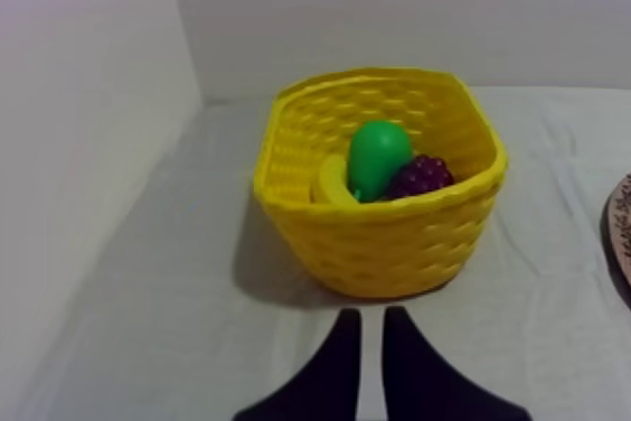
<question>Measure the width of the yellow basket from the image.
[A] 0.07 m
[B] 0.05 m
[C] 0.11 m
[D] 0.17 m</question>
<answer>[D]</answer>
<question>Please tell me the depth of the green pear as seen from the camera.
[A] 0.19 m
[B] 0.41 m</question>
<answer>[B]</answer>
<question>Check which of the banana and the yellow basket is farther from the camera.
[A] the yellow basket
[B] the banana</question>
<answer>[B]</answer>
